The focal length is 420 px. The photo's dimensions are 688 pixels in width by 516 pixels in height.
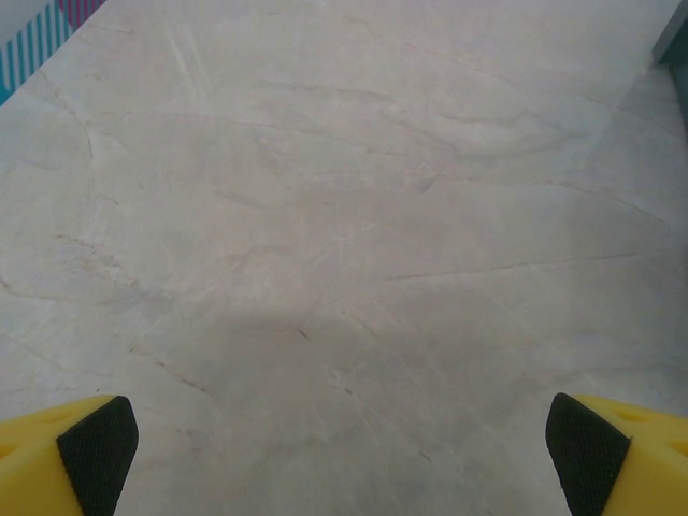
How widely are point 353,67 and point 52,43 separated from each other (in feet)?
0.906

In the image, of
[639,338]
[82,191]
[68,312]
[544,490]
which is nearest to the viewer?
[544,490]

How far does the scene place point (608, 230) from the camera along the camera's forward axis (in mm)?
174

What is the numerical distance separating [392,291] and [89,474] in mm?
115

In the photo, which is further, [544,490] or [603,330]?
[603,330]

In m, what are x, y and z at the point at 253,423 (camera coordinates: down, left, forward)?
(0.056, 0.029, 0.144)

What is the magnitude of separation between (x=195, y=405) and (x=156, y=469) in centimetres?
2.3

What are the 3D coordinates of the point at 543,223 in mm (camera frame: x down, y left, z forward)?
(-15, -87, 178)

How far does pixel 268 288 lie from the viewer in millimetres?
171

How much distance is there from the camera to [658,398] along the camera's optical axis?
0.454ft

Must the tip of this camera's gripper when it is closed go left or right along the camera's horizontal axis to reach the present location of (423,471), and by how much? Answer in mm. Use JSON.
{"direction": "right", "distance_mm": 26}

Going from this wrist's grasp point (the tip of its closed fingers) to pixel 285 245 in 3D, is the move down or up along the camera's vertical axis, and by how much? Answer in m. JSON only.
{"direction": "up", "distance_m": 0.041}

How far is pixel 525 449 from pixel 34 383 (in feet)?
0.579

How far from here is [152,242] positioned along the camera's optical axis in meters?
0.188

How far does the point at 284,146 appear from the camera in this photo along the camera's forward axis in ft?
0.701

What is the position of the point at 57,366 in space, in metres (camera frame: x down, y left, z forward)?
(0.041, 0.108, 0.161)

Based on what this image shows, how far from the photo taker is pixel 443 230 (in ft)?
0.589

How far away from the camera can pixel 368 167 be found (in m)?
0.202

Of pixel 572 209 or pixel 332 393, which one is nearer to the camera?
pixel 332 393

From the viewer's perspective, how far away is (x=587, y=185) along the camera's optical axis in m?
0.186

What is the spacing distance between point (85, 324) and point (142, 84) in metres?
0.155

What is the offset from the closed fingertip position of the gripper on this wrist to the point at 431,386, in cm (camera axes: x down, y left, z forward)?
(0.9, -3.2, 5.4)

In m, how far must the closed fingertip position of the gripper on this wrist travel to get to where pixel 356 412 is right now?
0.054

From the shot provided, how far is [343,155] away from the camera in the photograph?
0.207 meters

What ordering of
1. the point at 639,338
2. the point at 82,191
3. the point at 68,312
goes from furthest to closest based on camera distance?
the point at 82,191 → the point at 68,312 → the point at 639,338

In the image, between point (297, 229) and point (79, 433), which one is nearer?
point (79, 433)

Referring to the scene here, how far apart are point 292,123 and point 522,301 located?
14.3 cm
